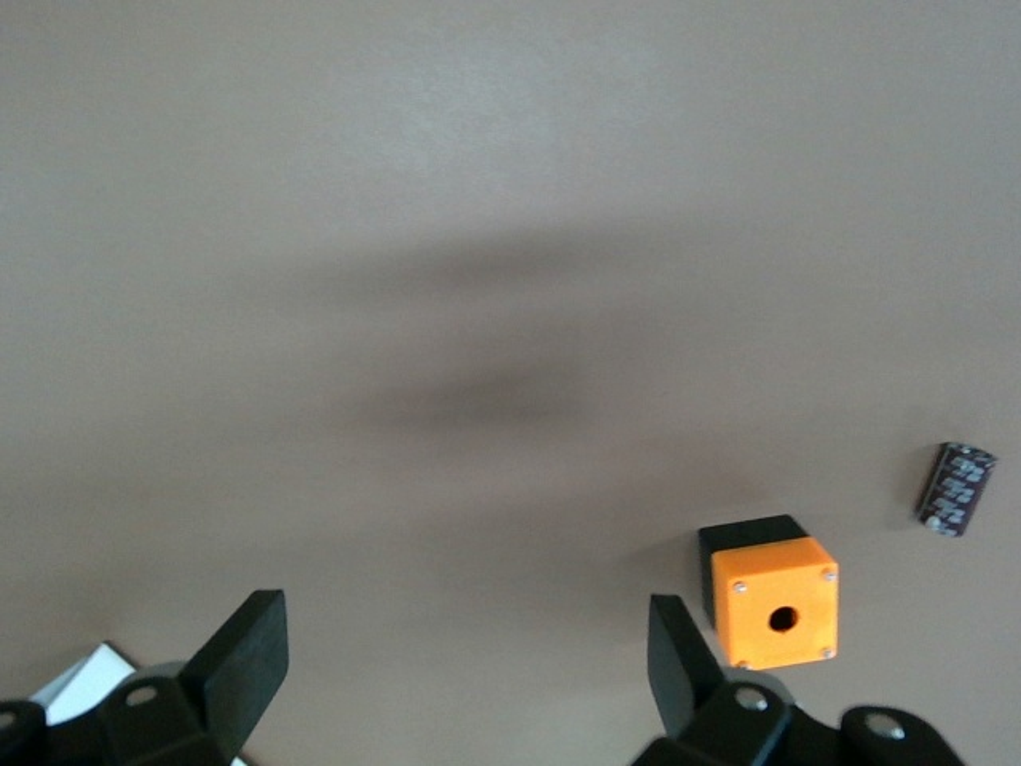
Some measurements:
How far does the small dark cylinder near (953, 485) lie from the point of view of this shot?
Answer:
42.7 centimeters
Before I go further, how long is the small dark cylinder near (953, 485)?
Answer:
6.5 centimeters
